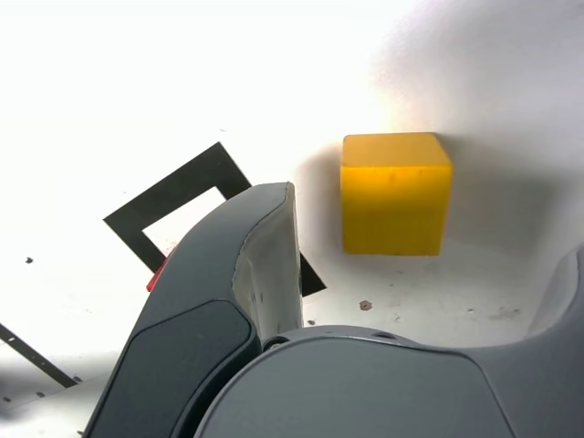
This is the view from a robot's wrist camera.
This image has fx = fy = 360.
Compute the depth of the yellow cube at (395, 193) in camera coordinates. Round it.
Answer: The distance from the camera to the yellow cube at (395, 193) is 13 cm.
Distance of the spot at pixel (129, 294) from camera < 20 cm? (yes/no)
Answer: No.
I need to know which of the spot at pixel (443, 303) and the spot at pixel (179, 381) is farther from the camera.
Answer: Seen from the camera, of the spot at pixel (443, 303) and the spot at pixel (179, 381) the further one is the spot at pixel (443, 303).
What is the depth value of the spot at pixel (186, 62)? Round it.
Answer: The z-distance from the camera to the spot at pixel (186, 62) is 16 cm.
Range to the spot at pixel (412, 195)? Round it.
Answer: Measured from the camera, the spot at pixel (412, 195) is 13 cm away.
Work out how far the spot at pixel (372, 116) is from the camera's viewpoint. Round it.
Answer: The spot at pixel (372, 116) has a depth from the camera of 16 cm.
Where along the depth axis is the spot at pixel (345, 393), counting from the camera? Round it.
Answer: The spot at pixel (345, 393) is at a depth of 5 cm.
